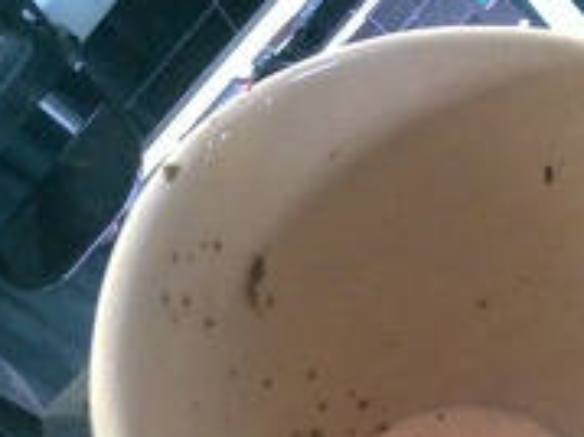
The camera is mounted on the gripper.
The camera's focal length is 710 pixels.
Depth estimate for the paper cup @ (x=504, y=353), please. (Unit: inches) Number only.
5.6
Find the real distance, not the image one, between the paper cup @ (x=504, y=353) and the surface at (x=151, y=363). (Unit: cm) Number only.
8.9
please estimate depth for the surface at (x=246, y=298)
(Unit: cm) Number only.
9.6
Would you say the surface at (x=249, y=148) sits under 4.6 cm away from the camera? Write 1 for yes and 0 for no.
0
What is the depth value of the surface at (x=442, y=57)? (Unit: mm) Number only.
90
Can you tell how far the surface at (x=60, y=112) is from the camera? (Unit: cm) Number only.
182.8
